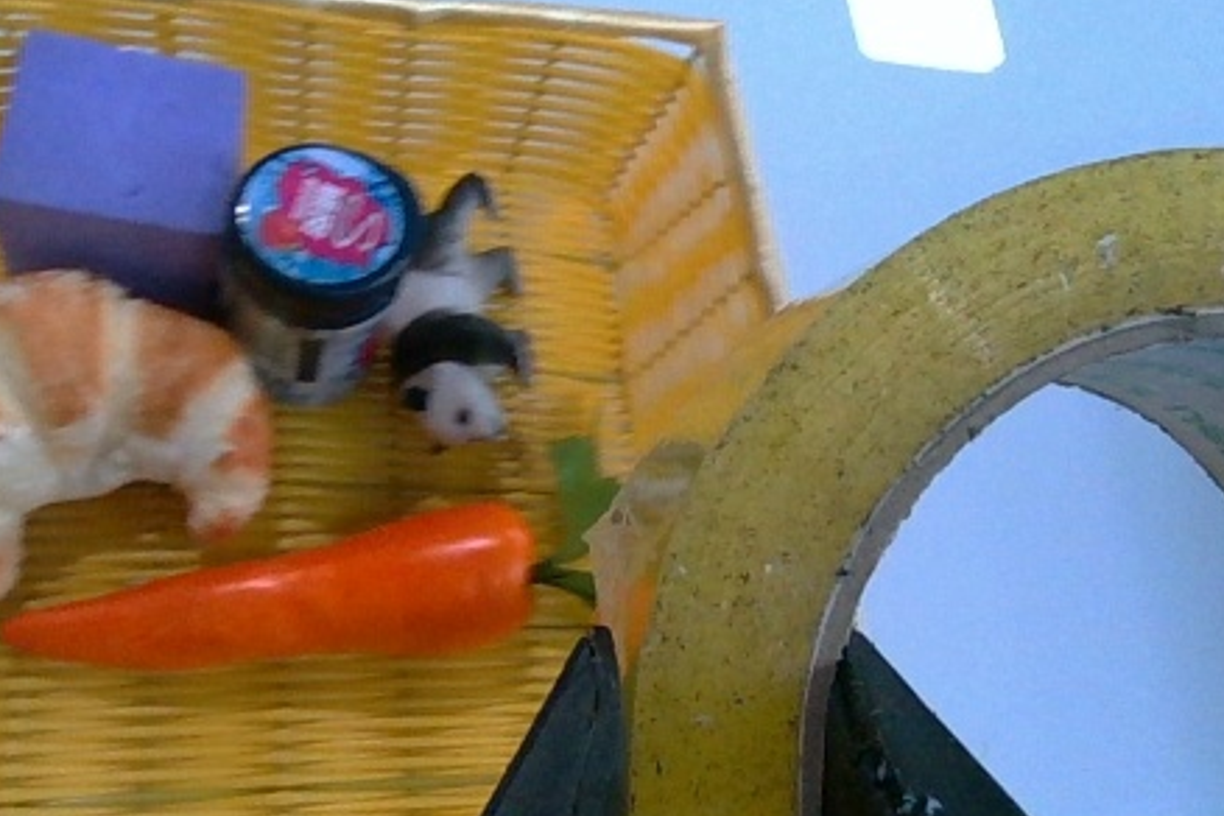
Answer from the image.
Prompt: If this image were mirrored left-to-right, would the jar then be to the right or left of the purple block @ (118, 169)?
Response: left

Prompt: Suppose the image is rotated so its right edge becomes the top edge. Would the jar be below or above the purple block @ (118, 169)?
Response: above

